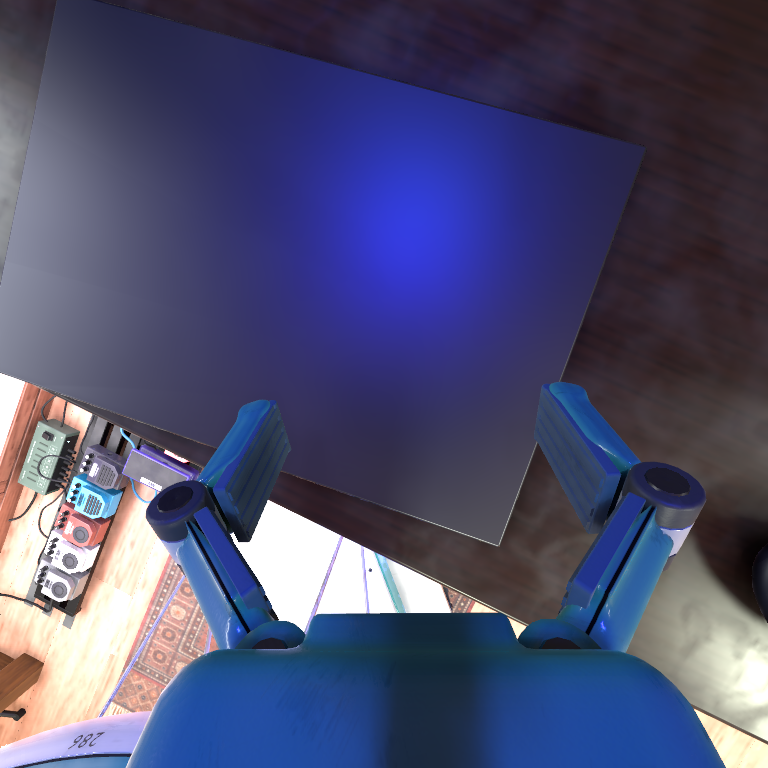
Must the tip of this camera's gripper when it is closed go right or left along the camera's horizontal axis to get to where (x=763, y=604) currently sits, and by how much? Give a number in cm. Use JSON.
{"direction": "right", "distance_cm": 19.2}

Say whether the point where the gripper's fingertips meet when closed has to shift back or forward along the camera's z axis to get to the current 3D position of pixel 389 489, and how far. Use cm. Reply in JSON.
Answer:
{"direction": "forward", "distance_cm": 6.7}

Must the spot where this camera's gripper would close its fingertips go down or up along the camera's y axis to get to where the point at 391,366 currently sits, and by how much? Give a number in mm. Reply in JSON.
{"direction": "up", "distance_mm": 22}

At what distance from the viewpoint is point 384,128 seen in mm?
188

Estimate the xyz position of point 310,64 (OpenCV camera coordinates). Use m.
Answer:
(-0.039, -0.171, 0.189)

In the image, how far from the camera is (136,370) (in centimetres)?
21.1

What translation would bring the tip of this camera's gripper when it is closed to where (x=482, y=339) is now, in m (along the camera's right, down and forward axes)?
(0.045, -0.037, 0.056)

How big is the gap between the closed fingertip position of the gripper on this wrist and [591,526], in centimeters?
6.7

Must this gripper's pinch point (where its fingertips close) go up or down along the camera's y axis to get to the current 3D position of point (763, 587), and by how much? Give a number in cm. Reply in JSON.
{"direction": "down", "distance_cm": 9.4}

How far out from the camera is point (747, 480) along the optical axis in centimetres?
20.0

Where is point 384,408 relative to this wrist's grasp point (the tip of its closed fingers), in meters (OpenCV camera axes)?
(-0.009, 0.001, 0.063)

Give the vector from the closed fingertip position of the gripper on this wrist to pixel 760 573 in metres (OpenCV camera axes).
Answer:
(0.190, 0.087, 0.050)

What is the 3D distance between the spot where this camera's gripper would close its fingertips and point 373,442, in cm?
7.0

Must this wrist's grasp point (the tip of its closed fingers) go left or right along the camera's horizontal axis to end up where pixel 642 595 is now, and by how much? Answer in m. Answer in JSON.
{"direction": "right", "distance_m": 0.043}

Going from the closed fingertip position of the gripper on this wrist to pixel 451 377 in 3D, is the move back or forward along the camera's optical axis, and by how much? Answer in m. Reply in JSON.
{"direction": "forward", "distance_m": 0.059}

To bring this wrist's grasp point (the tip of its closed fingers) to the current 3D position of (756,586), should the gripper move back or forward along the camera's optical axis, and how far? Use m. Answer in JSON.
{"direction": "forward", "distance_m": 0.053}

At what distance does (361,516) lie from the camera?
22.3 cm

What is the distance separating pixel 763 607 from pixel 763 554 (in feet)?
0.094
